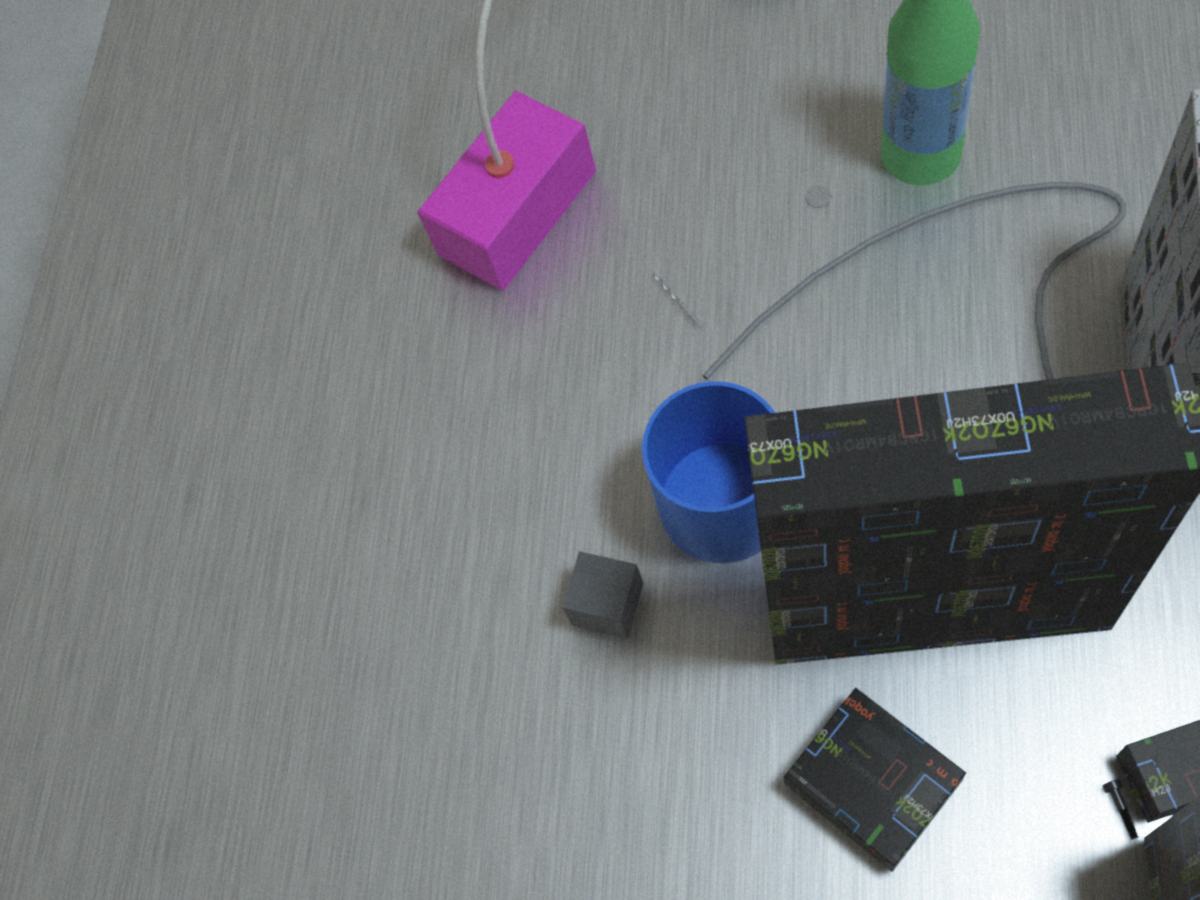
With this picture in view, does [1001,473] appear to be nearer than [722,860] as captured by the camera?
Yes

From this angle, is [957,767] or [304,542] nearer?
[957,767]

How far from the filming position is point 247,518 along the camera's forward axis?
1.032 meters

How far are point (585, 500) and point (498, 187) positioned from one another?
0.786ft

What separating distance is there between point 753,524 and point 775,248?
0.812ft

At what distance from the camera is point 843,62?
1115 mm

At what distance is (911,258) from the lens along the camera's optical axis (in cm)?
103.7

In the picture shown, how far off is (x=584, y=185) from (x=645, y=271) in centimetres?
9.2

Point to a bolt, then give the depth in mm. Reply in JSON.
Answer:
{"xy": [1121, 806], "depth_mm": 858}

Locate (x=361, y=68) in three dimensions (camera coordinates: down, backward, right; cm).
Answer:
(-31.8, -118.4, -19.9)

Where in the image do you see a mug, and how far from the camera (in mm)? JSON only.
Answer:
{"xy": [705, 470], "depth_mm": 990}

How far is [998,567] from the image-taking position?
77.7cm

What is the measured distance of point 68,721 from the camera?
989 millimetres

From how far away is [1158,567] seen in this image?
3.021 feet

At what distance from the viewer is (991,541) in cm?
73.7

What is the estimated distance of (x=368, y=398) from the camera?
1.057 metres

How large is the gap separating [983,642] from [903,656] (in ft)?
0.169

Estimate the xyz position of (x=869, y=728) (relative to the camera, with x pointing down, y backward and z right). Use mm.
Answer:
(172, -878, 167)

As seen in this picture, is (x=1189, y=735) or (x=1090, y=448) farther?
(x=1189, y=735)
